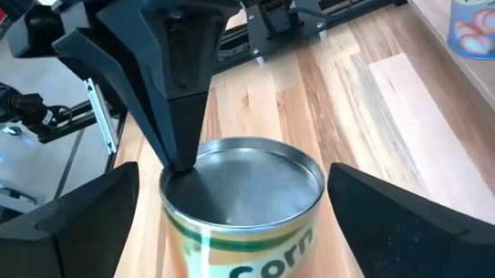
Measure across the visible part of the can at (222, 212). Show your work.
Actual size: about 5.6 cm
Opposite edges: (165, 212), (316, 212)
Apparent size = 316 - 165 = 151 px
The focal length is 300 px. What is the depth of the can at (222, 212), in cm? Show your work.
Depth = focal length * actual size / apparent size = 300 * 5.6 / 151 = 11.1 cm
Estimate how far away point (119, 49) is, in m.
0.132
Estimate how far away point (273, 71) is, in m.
0.486
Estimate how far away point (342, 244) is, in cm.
29.4
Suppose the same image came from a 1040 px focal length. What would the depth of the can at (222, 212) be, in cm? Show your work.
Depth = focal length * actual size / apparent size = 1040 * 5.6 / 151 = 38.6 cm
